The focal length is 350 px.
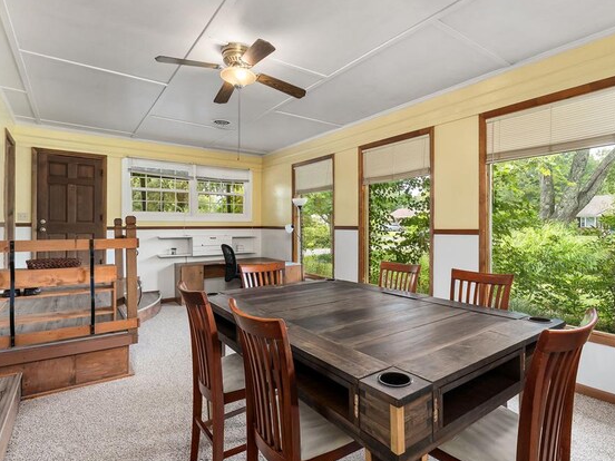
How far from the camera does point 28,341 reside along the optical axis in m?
2.63

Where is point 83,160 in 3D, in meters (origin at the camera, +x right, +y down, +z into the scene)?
(-3.23, -1.00, 5.22)

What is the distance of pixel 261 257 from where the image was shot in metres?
6.61

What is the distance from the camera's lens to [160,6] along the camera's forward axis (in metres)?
2.26

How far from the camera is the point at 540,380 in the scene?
1.03 metres

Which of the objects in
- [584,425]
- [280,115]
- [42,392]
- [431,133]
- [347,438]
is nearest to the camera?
[347,438]

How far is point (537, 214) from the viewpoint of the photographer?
309cm

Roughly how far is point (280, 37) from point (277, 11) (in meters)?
0.30

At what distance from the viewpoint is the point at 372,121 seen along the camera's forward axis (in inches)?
172

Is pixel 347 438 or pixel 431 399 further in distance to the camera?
pixel 347 438

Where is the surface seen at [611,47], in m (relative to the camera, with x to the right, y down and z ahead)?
(2.15, -1.30, 2.45)

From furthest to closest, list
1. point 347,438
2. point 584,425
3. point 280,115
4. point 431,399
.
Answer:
point 280,115
point 584,425
point 347,438
point 431,399

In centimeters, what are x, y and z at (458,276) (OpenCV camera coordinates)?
(103, 32, 238)

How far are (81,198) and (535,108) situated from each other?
5.68 metres

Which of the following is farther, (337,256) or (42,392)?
(337,256)

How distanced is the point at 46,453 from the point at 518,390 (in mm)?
2447

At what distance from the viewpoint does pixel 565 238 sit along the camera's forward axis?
2.91 metres

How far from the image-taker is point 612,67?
246cm

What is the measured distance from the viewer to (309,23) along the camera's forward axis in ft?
7.93

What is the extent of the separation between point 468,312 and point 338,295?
2.66 feet

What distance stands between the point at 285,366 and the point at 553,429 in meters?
0.91

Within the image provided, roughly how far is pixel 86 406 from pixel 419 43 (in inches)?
140

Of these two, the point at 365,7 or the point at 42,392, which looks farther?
the point at 42,392
